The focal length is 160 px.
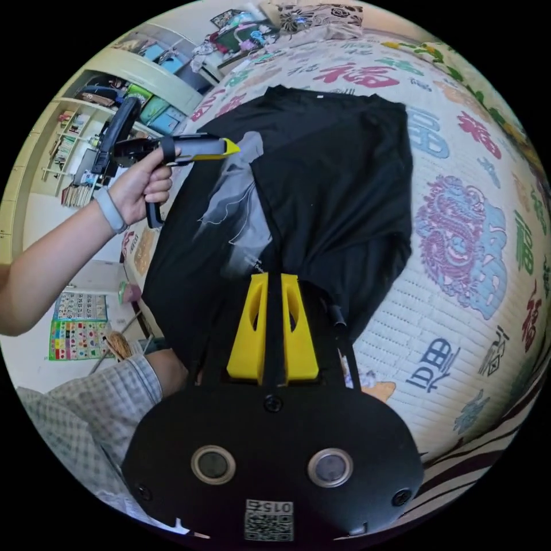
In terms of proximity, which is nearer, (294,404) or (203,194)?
(294,404)

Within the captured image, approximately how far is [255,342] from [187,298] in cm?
29.9

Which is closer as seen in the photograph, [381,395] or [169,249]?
[381,395]

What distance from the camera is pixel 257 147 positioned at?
0.243m

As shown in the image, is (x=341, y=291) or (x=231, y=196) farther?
(x=231, y=196)

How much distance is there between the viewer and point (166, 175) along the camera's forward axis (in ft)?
0.581

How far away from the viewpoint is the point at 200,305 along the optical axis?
289 mm

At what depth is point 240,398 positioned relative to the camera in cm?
4.5

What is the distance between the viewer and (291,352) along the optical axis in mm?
67

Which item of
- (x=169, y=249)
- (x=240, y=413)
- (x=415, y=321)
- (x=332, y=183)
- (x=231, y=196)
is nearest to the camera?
(x=240, y=413)

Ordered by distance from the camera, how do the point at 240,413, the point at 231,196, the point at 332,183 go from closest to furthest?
the point at 240,413 < the point at 332,183 < the point at 231,196

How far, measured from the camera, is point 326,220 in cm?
19.1

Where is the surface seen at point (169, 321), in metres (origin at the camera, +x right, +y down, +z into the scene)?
(-0.268, 0.102, 0.344)

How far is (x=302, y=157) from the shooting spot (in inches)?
8.03

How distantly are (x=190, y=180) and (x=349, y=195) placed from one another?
15.25 inches

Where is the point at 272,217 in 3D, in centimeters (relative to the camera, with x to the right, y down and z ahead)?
(-0.7, -9.0, 22.4)

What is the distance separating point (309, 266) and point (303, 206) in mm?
82

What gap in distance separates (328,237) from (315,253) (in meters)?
0.025

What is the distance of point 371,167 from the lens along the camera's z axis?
16.2cm

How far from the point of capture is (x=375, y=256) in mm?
166

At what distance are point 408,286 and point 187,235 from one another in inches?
15.82

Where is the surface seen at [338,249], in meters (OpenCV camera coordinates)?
(0.073, -0.037, 0.185)

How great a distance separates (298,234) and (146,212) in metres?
0.245
